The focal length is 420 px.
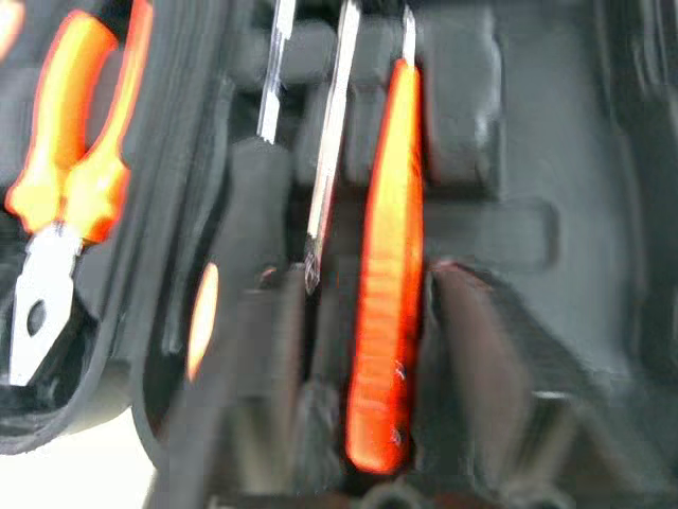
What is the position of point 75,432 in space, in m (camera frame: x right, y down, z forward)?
(-0.074, 0.050, 0.117)

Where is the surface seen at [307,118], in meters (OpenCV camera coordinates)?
(-0.009, -0.041, 0.124)

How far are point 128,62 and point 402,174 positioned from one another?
0.342 feet

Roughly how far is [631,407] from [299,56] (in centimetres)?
12.8

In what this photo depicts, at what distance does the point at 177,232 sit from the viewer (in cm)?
11.6

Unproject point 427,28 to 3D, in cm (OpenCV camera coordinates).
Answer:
(2.6, -6.5, 11.8)

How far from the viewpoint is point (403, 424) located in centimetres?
9.2

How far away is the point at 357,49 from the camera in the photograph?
122 millimetres

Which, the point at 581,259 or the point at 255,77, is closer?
the point at 581,259

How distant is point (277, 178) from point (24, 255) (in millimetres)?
98

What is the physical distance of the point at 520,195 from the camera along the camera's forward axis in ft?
0.372

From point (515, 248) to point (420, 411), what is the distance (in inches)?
1.95

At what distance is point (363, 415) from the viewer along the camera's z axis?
9.0 centimetres

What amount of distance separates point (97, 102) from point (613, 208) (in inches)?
6.72

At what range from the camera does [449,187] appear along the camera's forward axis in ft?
0.370

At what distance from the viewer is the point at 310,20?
0.428 feet

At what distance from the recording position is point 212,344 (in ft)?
0.219

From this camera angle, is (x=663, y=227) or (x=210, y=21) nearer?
(x=663, y=227)

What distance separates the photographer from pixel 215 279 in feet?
0.364

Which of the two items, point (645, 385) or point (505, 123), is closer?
point (645, 385)
